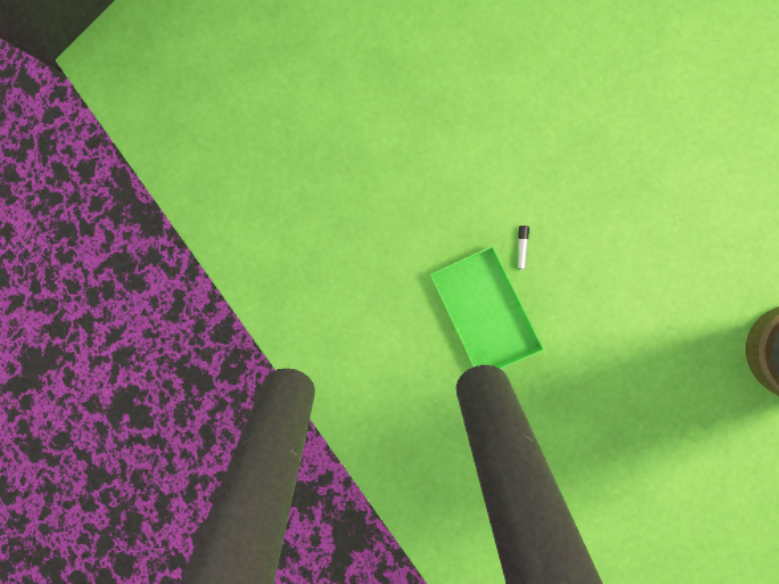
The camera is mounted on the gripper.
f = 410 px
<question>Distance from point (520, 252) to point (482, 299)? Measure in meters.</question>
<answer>roughly 0.06 m</answer>
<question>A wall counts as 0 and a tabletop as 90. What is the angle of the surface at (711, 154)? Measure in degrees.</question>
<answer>roughly 90 deg</answer>
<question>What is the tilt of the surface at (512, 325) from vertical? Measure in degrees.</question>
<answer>roughly 90 deg</answer>
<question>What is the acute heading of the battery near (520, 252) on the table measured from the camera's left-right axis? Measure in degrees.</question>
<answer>roughly 84 deg</answer>
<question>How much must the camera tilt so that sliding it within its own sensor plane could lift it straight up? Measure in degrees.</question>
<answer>roughly 81 deg</answer>
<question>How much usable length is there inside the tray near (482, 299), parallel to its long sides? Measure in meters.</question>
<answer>roughly 0.11 m</answer>
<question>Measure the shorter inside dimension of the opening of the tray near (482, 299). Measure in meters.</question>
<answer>roughly 0.07 m</answer>
